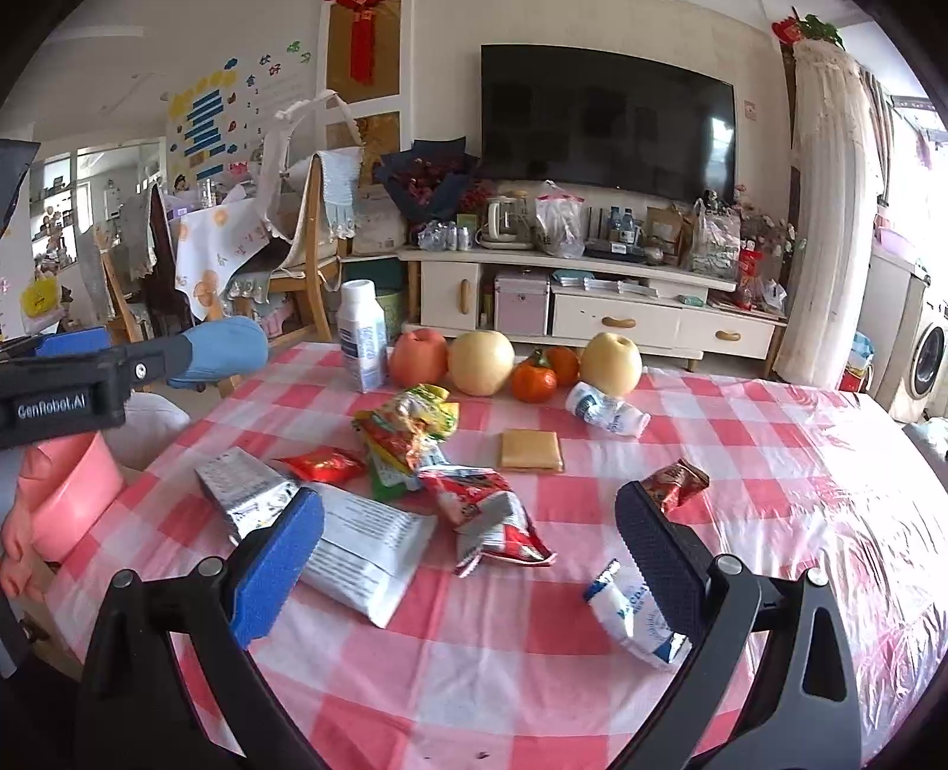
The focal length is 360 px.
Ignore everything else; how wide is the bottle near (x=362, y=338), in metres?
It measures about 0.059 metres.
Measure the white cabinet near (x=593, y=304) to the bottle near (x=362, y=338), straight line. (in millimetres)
It comes to 1175 millimetres.
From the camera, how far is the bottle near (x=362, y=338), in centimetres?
Around 41.1 centimetres.
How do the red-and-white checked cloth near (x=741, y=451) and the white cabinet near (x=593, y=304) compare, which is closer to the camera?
The red-and-white checked cloth is closer to the camera.
